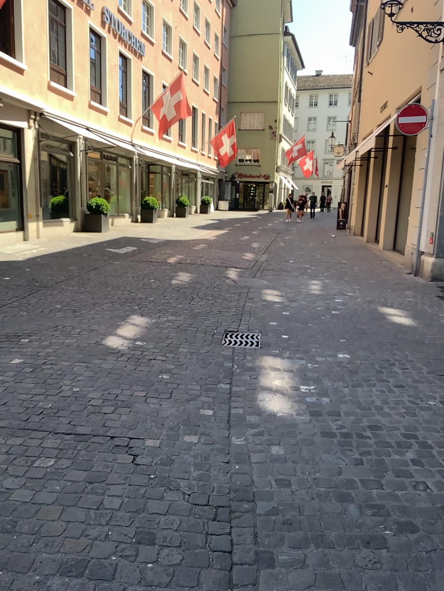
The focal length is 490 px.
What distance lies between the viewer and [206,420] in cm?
310

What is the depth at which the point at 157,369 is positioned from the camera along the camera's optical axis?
400cm

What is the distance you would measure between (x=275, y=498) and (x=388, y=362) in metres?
2.32

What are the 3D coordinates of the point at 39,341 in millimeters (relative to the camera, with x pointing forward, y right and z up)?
(4461, -1660, -434)

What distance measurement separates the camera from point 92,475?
2.41 m

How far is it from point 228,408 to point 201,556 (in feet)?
4.65

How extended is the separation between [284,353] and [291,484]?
2.18 m

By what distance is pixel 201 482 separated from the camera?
2.40m

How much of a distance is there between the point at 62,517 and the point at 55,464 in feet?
1.47

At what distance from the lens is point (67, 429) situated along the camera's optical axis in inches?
113

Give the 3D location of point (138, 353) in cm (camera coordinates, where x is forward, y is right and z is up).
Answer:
(435, -74, -53)

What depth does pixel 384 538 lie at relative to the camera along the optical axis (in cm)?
203

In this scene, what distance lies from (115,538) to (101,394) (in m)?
1.52

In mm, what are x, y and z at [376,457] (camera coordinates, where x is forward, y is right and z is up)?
(2662, 831, -883)

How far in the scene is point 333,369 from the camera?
161 inches

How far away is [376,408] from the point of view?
3.30 meters

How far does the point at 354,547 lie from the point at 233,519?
51 centimetres

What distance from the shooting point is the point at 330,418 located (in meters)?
3.16
